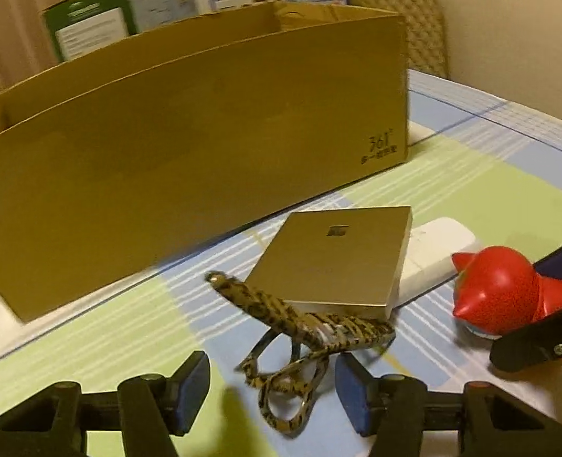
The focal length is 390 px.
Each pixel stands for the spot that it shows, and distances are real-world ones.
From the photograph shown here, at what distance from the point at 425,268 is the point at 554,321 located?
0.086 m

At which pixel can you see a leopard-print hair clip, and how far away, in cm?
[316, 335], 14.2 cm

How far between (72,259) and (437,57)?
94.2 cm

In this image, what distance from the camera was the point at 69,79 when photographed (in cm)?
33.9

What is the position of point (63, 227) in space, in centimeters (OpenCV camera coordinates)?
(-13.3, -0.3, 21.4)

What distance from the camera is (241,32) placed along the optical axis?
39.9 cm

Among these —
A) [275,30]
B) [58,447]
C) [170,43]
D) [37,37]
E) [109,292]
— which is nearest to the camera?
[58,447]

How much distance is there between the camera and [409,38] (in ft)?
2.638

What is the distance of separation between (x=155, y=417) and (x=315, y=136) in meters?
0.224

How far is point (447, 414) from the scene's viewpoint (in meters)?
0.087

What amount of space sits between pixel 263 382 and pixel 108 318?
11.8 cm

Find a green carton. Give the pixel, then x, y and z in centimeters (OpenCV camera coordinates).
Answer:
(116,14), at (-18.9, -25.4, 38.2)

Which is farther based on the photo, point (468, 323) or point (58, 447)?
point (468, 323)

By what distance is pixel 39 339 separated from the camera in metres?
0.221

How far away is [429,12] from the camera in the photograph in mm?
801

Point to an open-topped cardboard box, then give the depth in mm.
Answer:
(179, 151), 227 mm

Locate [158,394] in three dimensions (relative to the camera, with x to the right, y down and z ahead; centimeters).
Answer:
(-3.4, 4.5, 9.8)

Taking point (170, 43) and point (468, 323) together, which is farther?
point (170, 43)

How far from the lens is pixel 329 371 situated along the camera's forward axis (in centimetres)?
17.8

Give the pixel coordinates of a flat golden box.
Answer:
[342,256]

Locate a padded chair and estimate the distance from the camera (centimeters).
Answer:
(420,4), 77.8 centimeters

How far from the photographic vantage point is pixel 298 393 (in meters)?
0.158
